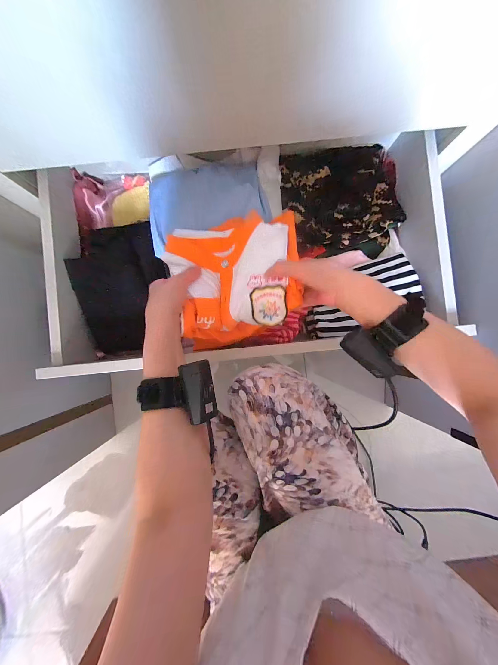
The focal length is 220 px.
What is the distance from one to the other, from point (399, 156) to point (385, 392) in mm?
546

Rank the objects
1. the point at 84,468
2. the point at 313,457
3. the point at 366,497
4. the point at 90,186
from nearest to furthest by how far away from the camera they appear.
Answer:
the point at 313,457 < the point at 366,497 < the point at 90,186 < the point at 84,468

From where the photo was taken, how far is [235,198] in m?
0.43

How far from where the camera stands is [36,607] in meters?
0.88

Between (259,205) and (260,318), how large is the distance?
0.25 metres

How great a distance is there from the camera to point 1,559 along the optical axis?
0.67 metres

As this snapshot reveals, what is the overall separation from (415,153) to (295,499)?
620 millimetres

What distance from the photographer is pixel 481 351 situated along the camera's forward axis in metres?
0.23

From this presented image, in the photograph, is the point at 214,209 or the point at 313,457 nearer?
the point at 313,457

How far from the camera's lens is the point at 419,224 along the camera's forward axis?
1.387 feet

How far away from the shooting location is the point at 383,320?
0.27 m

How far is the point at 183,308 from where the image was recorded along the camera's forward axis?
1.042ft

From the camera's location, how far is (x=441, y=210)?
1.268 feet

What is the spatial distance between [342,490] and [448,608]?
0.17 metres

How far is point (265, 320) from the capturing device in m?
0.32

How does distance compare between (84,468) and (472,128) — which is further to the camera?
(84,468)

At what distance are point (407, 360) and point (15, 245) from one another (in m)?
0.66

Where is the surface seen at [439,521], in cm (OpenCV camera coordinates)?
(41.9, 41.4, 49.2)

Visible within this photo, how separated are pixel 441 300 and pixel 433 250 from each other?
91 millimetres

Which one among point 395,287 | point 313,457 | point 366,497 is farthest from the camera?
point 395,287

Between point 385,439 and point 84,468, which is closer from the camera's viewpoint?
point 385,439

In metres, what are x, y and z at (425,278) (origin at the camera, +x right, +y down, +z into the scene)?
(0.330, -0.100, 0.418)

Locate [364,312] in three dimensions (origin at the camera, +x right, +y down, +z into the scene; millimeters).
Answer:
(151, -26, 294)
